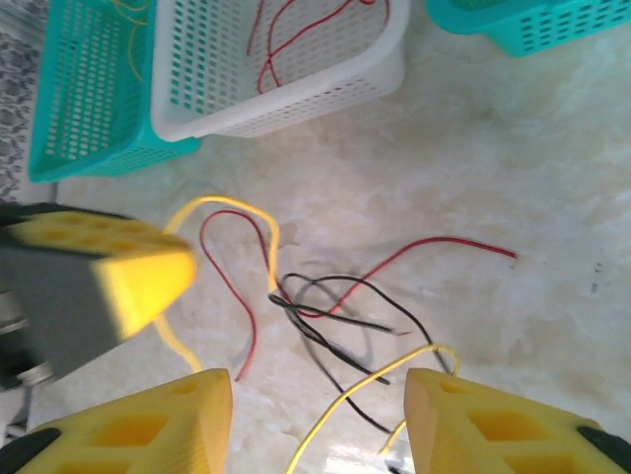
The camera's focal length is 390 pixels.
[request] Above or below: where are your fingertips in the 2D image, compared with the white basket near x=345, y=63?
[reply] below
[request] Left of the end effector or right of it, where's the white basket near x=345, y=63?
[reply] right
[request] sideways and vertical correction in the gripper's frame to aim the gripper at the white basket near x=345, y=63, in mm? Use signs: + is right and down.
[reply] [21, -67]
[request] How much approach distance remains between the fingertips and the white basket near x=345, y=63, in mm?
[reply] 226
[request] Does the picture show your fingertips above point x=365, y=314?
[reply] no
